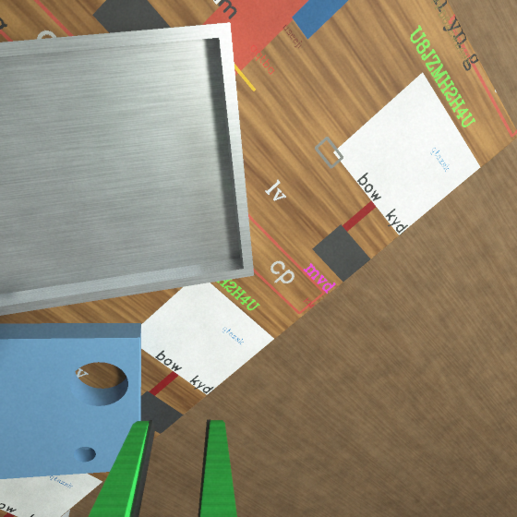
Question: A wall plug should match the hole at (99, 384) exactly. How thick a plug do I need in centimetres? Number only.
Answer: 4

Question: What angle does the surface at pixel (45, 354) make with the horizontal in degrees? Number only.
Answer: 0

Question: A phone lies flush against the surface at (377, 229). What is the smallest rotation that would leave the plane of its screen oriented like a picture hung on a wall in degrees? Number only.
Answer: 90

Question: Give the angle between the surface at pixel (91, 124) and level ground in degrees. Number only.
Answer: 0

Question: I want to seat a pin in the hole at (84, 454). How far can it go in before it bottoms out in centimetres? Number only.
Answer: 1

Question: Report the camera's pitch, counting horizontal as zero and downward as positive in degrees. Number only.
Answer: 62

